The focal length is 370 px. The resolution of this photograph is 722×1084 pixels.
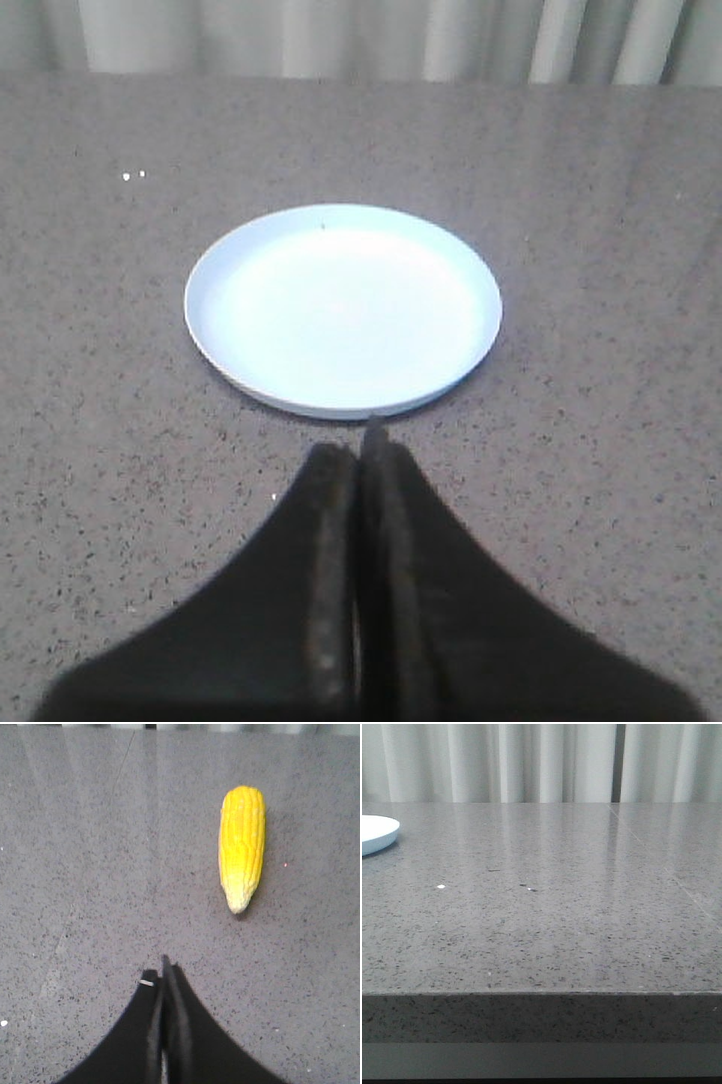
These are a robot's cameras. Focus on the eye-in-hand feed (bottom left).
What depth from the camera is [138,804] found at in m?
0.506

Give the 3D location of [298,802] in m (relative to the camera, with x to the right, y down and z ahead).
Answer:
(0.161, -0.140, 0.517)

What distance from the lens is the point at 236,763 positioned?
0.584 metres

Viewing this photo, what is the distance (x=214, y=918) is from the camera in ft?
1.243

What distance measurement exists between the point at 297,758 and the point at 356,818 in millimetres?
159

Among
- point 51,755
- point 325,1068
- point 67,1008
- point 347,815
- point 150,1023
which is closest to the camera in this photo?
point 150,1023

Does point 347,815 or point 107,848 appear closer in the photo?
point 107,848

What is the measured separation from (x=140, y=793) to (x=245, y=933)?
0.889 ft

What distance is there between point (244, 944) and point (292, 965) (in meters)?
0.046

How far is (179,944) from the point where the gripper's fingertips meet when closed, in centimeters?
24.1

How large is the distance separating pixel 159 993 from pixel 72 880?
0.335 m

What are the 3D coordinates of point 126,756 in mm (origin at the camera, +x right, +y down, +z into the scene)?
(-86, -239, 592)

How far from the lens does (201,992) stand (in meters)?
0.326

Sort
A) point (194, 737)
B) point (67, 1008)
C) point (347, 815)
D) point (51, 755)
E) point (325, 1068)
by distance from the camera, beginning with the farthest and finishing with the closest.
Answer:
1. point (194, 737)
2. point (51, 755)
3. point (347, 815)
4. point (67, 1008)
5. point (325, 1068)

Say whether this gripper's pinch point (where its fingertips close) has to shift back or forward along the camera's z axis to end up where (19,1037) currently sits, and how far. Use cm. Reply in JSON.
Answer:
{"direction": "forward", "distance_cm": 17.6}

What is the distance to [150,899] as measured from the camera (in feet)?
1.287

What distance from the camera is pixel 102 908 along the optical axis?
38.3 cm

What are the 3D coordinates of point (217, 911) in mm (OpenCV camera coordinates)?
(39, 8, 385)

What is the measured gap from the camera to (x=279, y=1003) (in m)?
0.322

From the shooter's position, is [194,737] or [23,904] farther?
[194,737]

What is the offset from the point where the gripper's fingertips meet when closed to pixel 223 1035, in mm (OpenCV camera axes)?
(13, -2, -39)

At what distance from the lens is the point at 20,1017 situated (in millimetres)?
303

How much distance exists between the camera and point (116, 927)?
0.367m

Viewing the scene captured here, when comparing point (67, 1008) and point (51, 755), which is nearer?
point (67, 1008)

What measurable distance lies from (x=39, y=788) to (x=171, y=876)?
262 millimetres

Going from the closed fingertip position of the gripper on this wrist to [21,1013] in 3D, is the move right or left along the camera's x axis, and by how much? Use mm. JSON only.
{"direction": "left", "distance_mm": 129}

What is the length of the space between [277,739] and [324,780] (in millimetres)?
138
